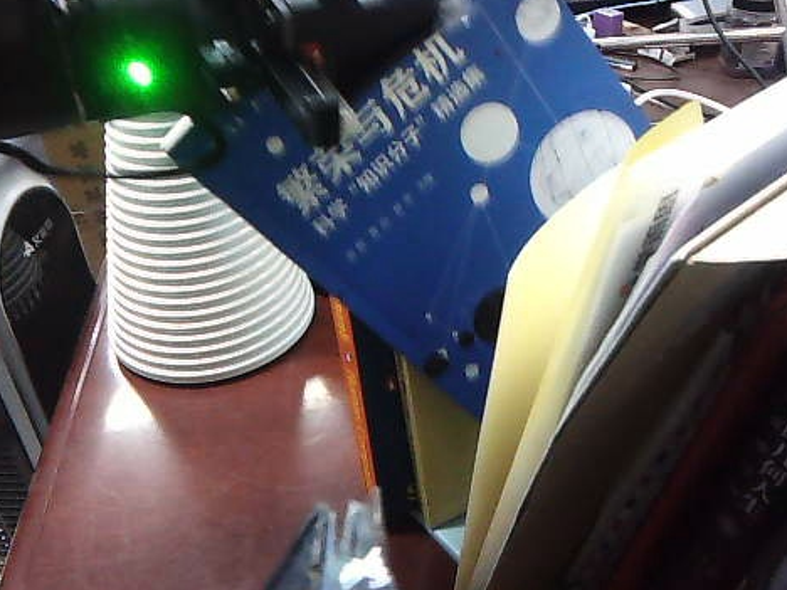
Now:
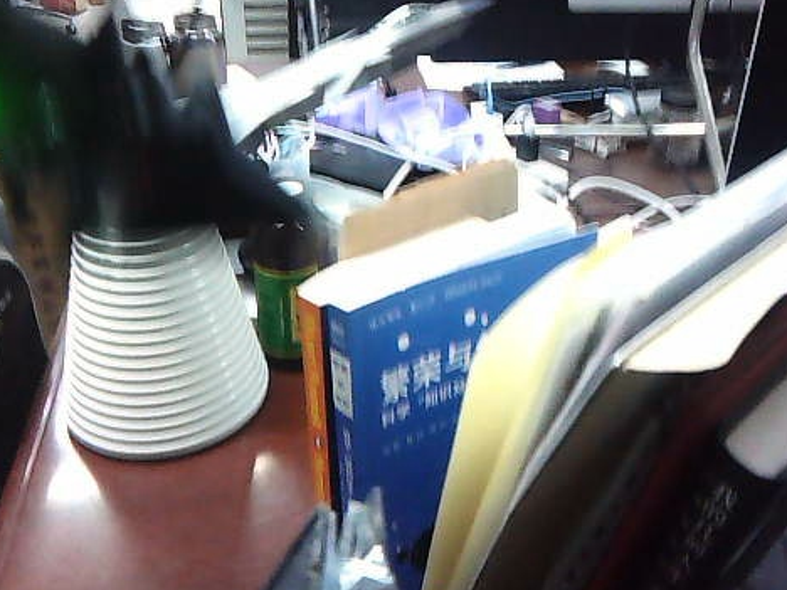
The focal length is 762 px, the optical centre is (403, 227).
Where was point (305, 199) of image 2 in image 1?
moved
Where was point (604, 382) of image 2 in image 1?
[668, 279]
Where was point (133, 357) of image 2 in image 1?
[174, 281]
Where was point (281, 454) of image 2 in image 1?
[330, 377]
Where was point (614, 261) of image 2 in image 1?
[680, 142]
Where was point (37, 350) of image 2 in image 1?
[84, 278]
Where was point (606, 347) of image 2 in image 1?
[669, 242]
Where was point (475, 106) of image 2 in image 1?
hidden
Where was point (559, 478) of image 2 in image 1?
[614, 396]
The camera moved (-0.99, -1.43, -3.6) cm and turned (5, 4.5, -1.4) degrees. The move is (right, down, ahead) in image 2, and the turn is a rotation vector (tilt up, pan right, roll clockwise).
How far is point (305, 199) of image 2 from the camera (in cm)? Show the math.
Same point in image 1: it moved, so can't triangulate
Estimated depth: about 30.6 cm
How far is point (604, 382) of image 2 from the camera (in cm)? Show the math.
Same point in image 1: (668, 279)
Lens distortion: small
Without the rotation = (668, 279) rotated by (-5, -4.5, 1.4) degrees = (603, 350)
Parallax in y = 350 - 382 = -32 px
Pixels from centre = 350 - 227 = 123 px
Depth = (focal length * move down - pixels from centre * move ahead) / parallax = (762 * (-1.43) - 123 * (-3.6)) / (-32) = (-1089.66 - (-442.8)) / (-32) = -646.86 / (-32) = 20.2 cm
